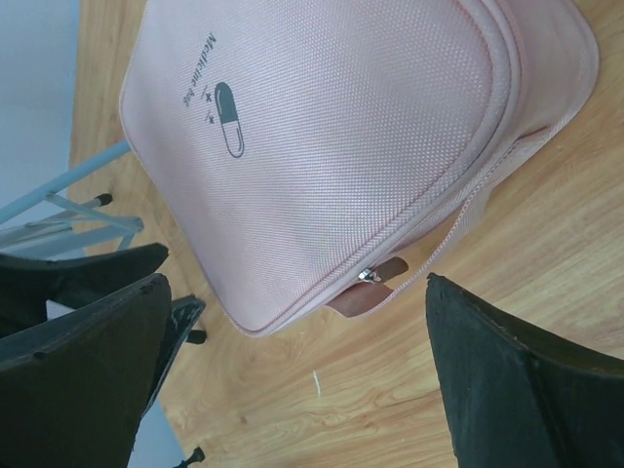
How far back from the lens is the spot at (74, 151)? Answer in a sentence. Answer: From the lens, the spot at (74, 151) is about 778mm away.
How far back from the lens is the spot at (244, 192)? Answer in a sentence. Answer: From the lens, the spot at (244, 192) is about 235mm away.
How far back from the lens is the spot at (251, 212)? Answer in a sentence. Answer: From the lens, the spot at (251, 212) is about 235mm away.
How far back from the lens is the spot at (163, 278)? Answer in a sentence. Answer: From the lens, the spot at (163, 278) is about 143mm away.
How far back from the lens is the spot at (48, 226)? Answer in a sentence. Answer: From the lens, the spot at (48, 226) is about 521mm away.
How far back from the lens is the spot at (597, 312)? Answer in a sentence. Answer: From the lens, the spot at (597, 312) is about 214mm away.
